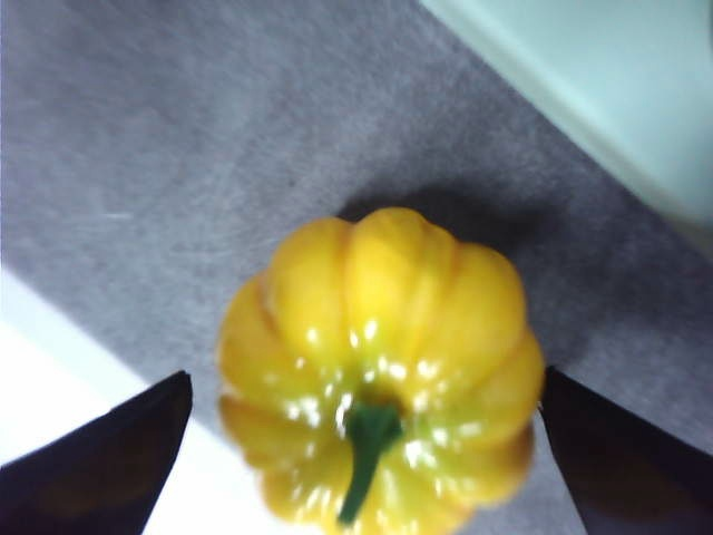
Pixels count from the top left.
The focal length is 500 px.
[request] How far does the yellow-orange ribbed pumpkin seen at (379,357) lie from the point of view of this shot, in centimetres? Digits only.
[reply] 10.5
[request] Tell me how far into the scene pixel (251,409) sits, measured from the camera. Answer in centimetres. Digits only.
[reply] 11.0
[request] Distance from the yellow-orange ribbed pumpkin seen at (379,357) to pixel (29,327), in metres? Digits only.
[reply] 0.141
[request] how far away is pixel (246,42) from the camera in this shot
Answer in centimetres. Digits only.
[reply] 14.4
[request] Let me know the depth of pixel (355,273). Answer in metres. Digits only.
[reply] 0.108
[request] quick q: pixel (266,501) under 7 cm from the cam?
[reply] No.
